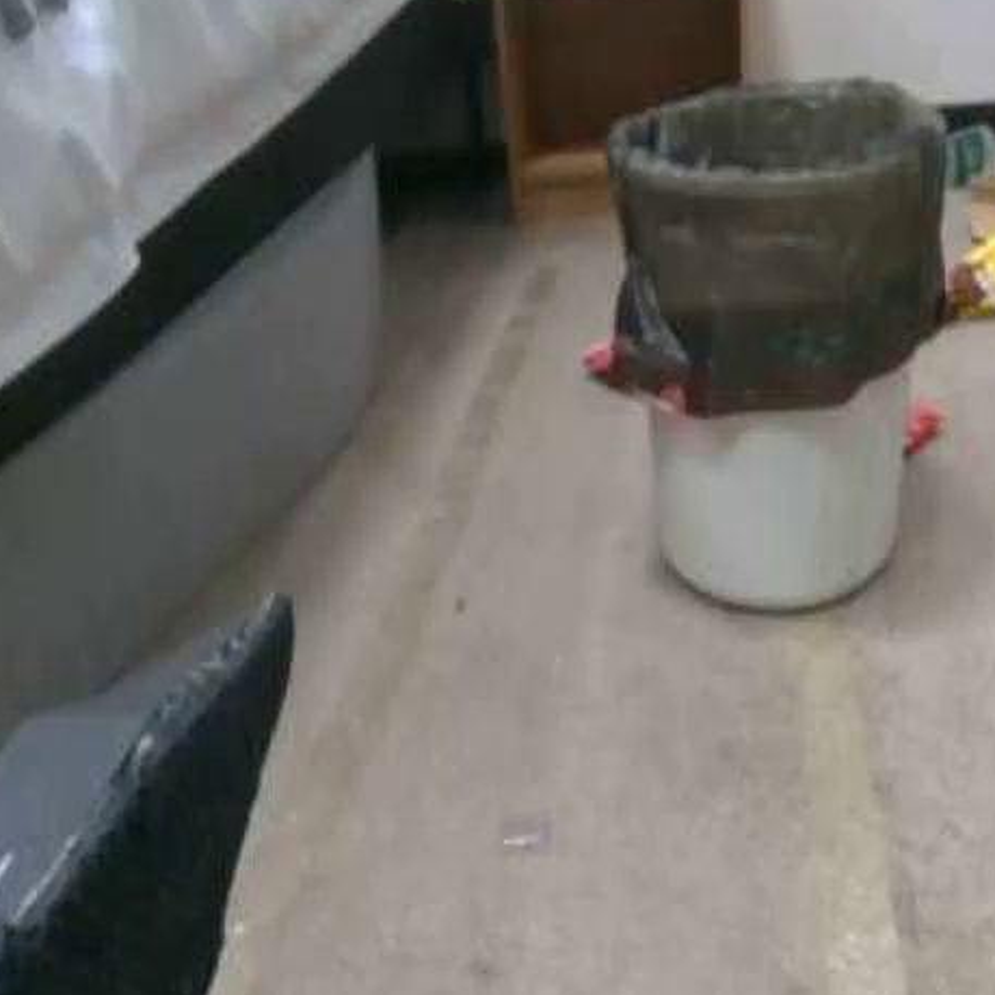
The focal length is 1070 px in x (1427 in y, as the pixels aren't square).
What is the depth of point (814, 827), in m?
0.660
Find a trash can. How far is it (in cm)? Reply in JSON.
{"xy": [777, 206], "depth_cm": 70.5}
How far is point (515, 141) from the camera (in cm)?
172.5
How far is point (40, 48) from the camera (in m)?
0.615
